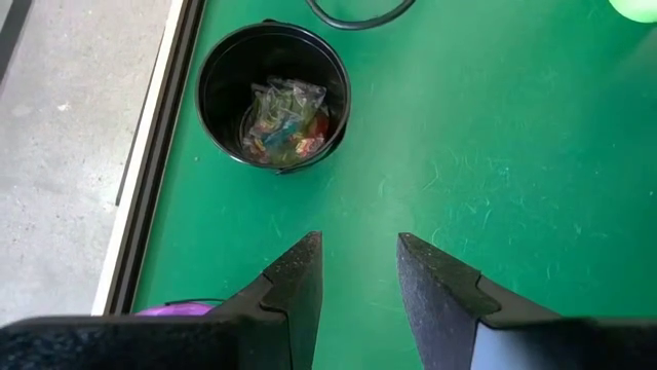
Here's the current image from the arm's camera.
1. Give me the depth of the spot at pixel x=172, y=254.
About 0.395 m from the camera.
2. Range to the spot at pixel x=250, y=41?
Close to 0.337 m.
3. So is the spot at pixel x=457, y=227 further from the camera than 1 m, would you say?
no
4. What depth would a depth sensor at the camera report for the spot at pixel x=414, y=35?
The camera is 0.457 m from the spot at pixel x=414, y=35.
